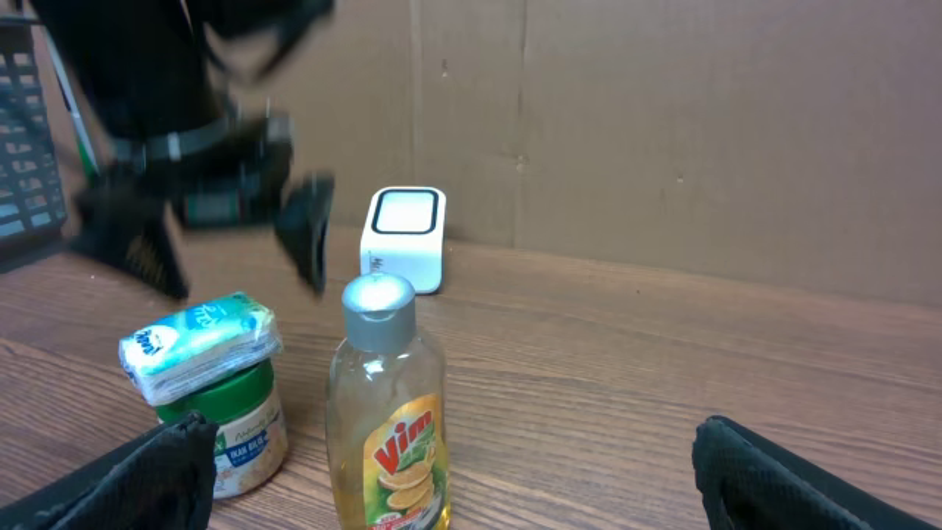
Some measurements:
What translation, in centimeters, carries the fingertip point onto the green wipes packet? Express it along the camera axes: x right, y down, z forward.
(-13.9, 0.7, 16.0)
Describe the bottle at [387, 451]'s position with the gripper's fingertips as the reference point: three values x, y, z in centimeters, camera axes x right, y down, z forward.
(-3.6, 5.2, 12.6)
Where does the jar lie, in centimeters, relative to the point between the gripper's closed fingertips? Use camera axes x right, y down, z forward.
(-12.9, 4.4, 17.4)
